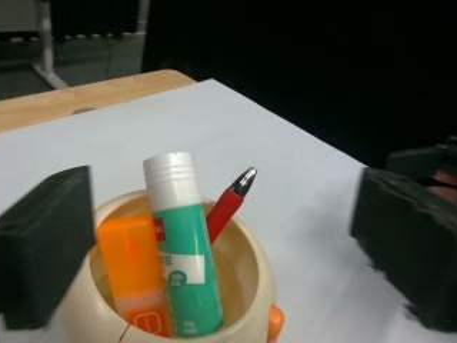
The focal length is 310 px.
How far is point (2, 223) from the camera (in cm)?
6.6
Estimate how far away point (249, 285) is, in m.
0.151
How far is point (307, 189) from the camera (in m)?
0.379
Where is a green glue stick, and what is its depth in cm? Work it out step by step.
Position in the image: (170, 173)
Edge pixels: (159, 249), (208, 240)
Size in pixels = sqrt((208 - 159)^2 + (249 - 240)^2) = 50 px
True size: about 2.3 cm
Depth = focal length * true size / size in pixels = 310 * 2.3 / 50 = 14.3 cm
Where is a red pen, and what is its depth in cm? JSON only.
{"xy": [229, 203], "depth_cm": 15.5}
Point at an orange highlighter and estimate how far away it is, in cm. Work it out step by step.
Position in the image: (126, 233)
Edge pixels: (111, 283), (160, 274)
Size in pixels = sqrt((160 - 111)^2 + (283 - 274)^2) = 50 px
True size: about 2.3 cm
Depth = focal length * true size / size in pixels = 310 * 2.3 / 50 = 14.3 cm
